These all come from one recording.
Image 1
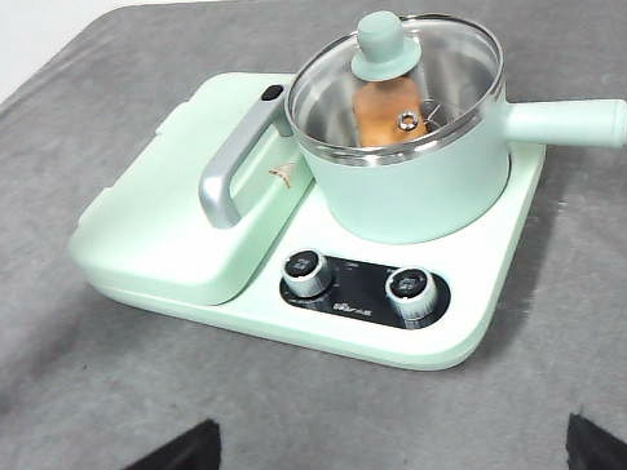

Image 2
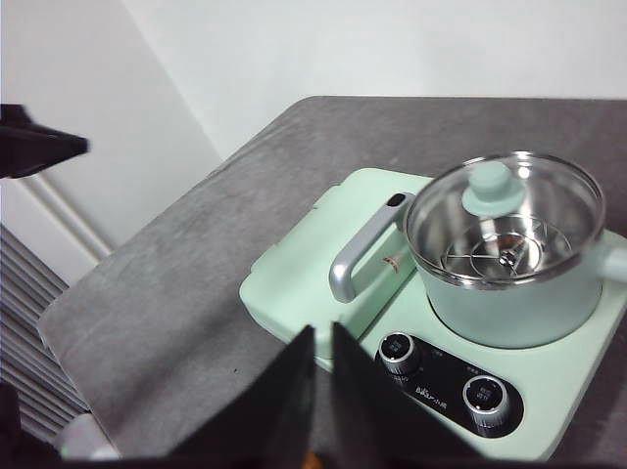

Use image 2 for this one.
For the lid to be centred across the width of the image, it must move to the left.
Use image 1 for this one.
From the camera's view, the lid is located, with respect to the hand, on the right.
